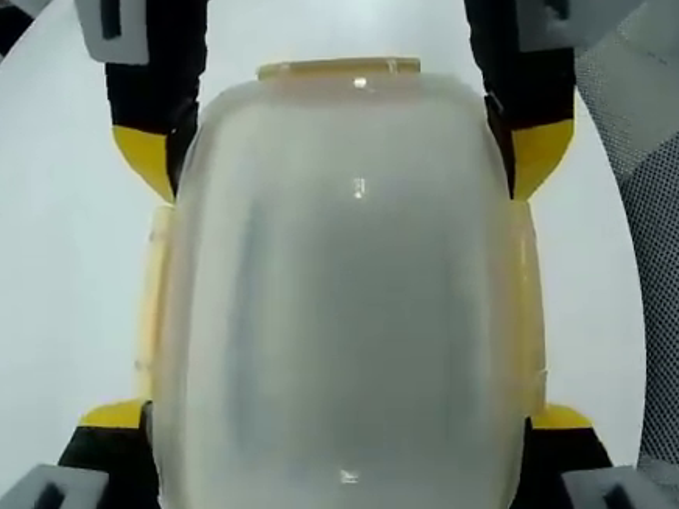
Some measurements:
1. Check which of point (302,14) and point (419,377) is farther from the camera.
point (302,14)
2. Determine the distance from point (268,19) to point (302,14). [cm] A rough figure will do.
roughly 3 cm
3. Say the depth of point (268,19). [cm] A rough figure will do.
roughly 23 cm
